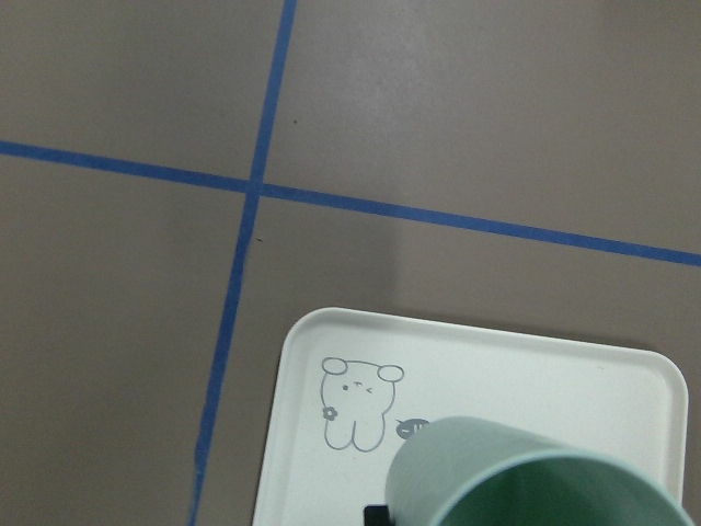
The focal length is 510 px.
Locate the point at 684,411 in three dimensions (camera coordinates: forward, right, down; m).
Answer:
(0.390, 0.259, 0.117)

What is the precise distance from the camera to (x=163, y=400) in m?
0.343

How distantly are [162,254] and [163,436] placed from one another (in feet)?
0.406

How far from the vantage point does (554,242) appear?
39.3 centimetres

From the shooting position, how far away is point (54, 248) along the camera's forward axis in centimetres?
34.3

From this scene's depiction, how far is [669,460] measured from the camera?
0.386m

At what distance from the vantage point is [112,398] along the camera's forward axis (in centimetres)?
33.9

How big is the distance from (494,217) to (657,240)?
0.455 ft

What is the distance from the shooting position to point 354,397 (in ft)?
1.174

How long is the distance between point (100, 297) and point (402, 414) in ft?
0.739

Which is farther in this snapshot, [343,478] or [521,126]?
[521,126]

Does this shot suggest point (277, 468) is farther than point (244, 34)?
No

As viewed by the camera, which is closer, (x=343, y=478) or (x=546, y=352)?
(x=343, y=478)

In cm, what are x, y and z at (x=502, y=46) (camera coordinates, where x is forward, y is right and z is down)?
(40.4, 12.1, -17.2)

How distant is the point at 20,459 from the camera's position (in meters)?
0.328

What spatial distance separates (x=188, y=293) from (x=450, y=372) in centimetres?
19.6

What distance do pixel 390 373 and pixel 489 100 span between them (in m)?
0.225

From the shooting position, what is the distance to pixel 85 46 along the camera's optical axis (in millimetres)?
359

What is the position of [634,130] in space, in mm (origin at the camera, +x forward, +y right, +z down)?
(412, 232, -106)

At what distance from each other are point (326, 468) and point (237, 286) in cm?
14.1

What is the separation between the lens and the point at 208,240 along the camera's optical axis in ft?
1.173
